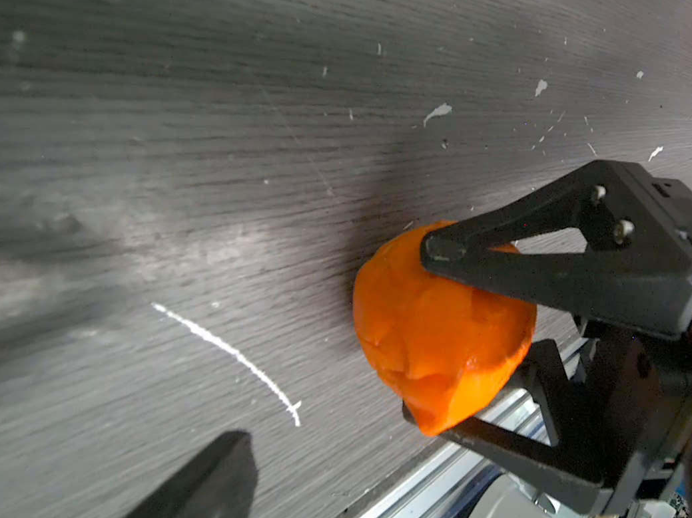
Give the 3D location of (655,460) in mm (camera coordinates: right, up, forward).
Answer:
(102, -64, 136)

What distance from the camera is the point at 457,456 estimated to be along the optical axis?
29.0 cm

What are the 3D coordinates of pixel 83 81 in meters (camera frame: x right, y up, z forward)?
(-0.051, 0.035, 0.103)

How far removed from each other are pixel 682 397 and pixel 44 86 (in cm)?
17.3

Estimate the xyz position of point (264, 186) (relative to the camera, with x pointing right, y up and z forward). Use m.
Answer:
(-0.022, 0.020, 0.136)

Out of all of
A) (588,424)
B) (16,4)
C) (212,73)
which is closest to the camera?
(16,4)

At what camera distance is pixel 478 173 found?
0.639ft

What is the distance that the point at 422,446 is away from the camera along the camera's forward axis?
0.838 feet

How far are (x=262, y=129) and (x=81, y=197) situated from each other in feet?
0.14

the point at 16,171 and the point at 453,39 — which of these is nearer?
the point at 16,171

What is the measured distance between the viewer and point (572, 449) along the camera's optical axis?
6.12 inches

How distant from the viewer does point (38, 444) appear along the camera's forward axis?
0.13 meters

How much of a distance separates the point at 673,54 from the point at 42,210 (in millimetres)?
397

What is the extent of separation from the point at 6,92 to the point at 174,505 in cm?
7.6

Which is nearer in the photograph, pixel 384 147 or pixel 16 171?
pixel 16 171

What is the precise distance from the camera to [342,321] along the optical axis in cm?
17.7

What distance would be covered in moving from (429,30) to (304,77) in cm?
5.1

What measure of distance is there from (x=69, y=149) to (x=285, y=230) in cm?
5.6

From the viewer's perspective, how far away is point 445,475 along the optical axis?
28.3 cm

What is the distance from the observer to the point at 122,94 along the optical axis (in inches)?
4.25

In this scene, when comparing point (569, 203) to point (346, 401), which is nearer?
point (569, 203)

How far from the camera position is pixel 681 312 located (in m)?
0.11

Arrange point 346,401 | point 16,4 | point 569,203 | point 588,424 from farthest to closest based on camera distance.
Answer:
point 346,401
point 588,424
point 569,203
point 16,4
